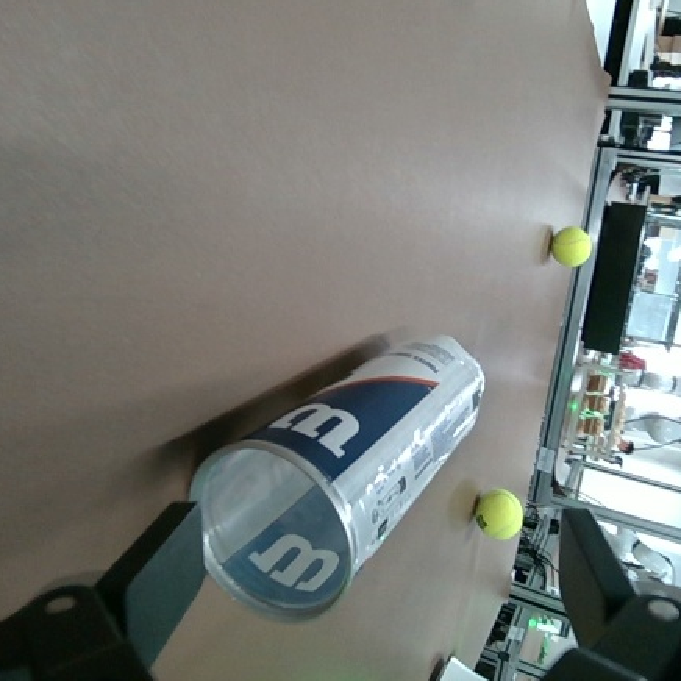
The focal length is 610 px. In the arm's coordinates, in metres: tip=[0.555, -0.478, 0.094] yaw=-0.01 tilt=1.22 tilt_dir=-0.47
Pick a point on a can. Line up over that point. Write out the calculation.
Can: pixel (302, 497)
Where the gripper would land: (104, 449)
Gap right in the image ≈ 0.050 m
Gap up in the image ≈ -0.056 m
Image right, in the arm's axes = (cos(yaw), sin(yaw)) = (cos(-0.01), sin(-0.01)) = (1.000, -0.010)
Image up, in the arm's axes = (-sin(yaw), cos(yaw)) = (0.010, 1.000)
Move = gap right * image right + gap up * image up = 0.050 * (1.000, -0.010) + (-0.056) * (0.010, 1.000) = (0.049, -0.057) m
Target = tip + move = (0.555, -0.478) + (0.049, -0.057) = (0.604, -0.535) m
Distance to move = sqrt(0.049^2 + (-0.057)^2) = 0.075 m
Lined up before the move (within 0.02 m)? 0.075 >= 0.02, so no
